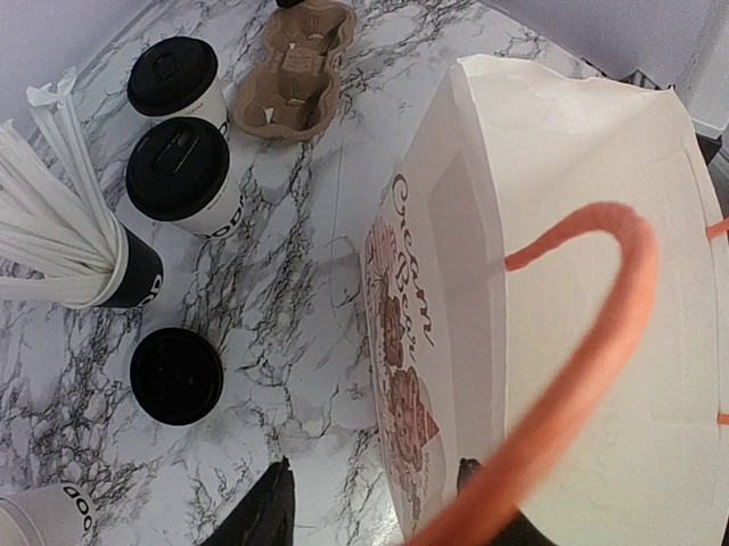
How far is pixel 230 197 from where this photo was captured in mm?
307

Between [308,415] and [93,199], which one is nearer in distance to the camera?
[93,199]

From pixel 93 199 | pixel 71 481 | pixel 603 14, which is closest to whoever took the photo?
pixel 93 199

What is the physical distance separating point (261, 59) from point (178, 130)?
0.729ft

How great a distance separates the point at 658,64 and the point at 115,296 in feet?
2.51

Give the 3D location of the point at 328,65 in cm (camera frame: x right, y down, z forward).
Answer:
(-4.5, -22.8, 36.3)

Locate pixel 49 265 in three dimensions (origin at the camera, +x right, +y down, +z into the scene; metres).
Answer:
(-0.262, -0.012, 0.237)

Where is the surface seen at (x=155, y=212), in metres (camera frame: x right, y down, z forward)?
(-0.161, -0.051, 0.254)

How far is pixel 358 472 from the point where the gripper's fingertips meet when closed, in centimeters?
27.4

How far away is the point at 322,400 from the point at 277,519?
27.6cm

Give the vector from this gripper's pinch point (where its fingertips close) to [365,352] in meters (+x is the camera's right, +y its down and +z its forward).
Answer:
(-0.007, 0.013, 0.262)

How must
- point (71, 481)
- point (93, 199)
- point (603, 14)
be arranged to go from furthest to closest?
point (603, 14) → point (71, 481) → point (93, 199)

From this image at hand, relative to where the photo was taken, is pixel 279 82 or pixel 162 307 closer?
pixel 162 307

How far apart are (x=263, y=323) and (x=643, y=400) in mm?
314

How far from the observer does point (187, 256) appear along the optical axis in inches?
14.28

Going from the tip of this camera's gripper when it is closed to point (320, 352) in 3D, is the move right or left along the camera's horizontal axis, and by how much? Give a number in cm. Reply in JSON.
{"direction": "left", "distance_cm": 4.8}

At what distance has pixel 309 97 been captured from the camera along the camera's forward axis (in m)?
0.40

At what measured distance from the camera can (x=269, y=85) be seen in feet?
1.24

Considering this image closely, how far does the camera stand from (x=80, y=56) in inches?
15.51

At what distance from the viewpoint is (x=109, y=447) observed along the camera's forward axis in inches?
12.63

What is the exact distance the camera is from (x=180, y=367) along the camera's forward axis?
32.3 centimetres

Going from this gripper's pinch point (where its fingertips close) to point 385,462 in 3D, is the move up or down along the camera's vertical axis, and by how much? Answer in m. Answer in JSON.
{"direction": "down", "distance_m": 0.118}

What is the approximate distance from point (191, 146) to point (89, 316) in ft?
0.80

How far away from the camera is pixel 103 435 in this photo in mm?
323

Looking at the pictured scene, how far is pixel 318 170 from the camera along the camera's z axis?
386mm

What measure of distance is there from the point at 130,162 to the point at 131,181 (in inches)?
0.70
